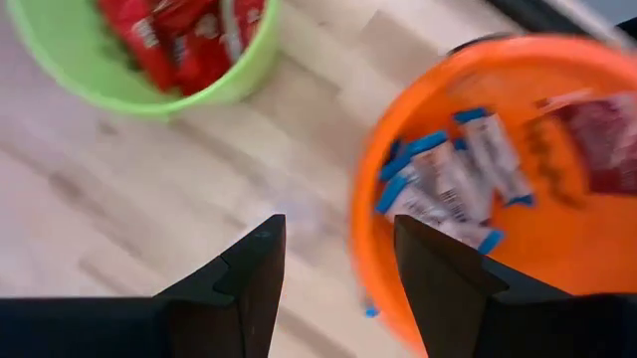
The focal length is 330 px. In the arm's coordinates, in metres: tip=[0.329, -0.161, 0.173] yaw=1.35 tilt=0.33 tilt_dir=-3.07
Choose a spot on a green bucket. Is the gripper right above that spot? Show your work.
Green bucket: at (67, 40)
Spot straight below the gripper: (348, 212)
Gap right in the image ≈ -0.169 m
Gap up in the image ≈ 0.096 m
Image right, in the arm's axes = (cos(yaw), sin(yaw)) = (cos(1.35), sin(1.35)) = (0.219, 0.976)
Image up, in the arm's axes = (-sin(yaw), cos(yaw)) = (-0.976, 0.219)
Move = gap right × image right + gap up × image up = -0.169 × (0.219, 0.976) + 0.096 × (-0.976, 0.219) = (-0.131, -0.144) m
Target = tip + move = (0.329, -0.161) + (-0.131, -0.144) = (0.198, -0.305) m
Length of the move = √((-0.131)² + (-0.144)²) = 0.195 m
Lined up (within 0.02 m)? 0.195 ≥ 0.02, so no
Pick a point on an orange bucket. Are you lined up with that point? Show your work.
Orange bucket: at (569, 244)
Spot straight below the gripper: (348, 212)
Gap right in the image ≈ 0.144 m
Gap up in the image ≈ -0.028 m
Image right, in the arm's axes = (cos(yaw), sin(yaw)) = (cos(1.35), sin(1.35)) = (0.219, 0.976)
Image up, in the arm's axes = (-sin(yaw), cos(yaw)) = (-0.976, 0.219)
Move = gap right × image right + gap up × image up = 0.144 × (0.219, 0.976) + (-0.028) × (-0.976, 0.219) = (0.059, 0.134) m
Target = tip + move = (0.329, -0.161) + (0.059, 0.134) = (0.388, -0.027) m
Length of the move = √(0.059² + 0.134²) = 0.146 m
Lined up (within 0.02 m)? 0.146 ≥ 0.02, so no
